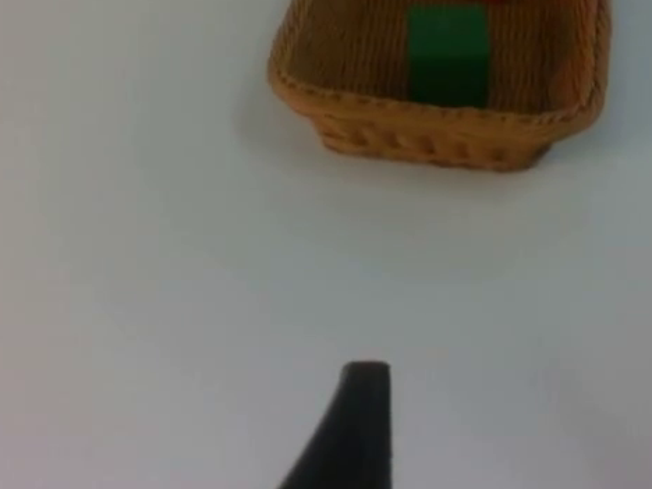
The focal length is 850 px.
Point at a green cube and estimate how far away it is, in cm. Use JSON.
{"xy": [447, 35], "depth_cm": 51.3}
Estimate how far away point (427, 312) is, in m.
0.461
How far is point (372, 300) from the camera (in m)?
0.467
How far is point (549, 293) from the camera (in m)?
0.467
